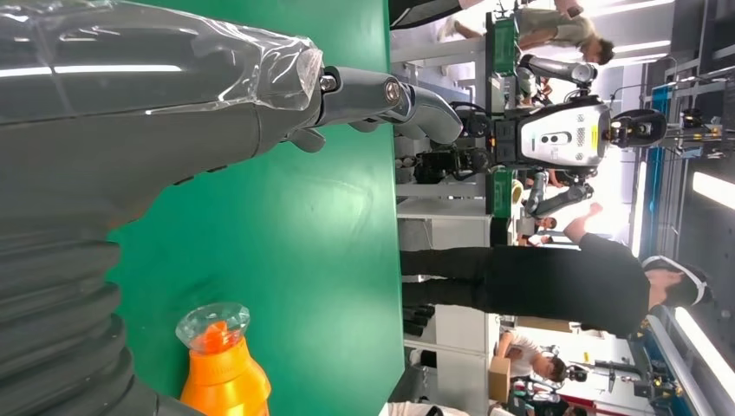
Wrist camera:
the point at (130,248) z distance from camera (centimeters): 29.5
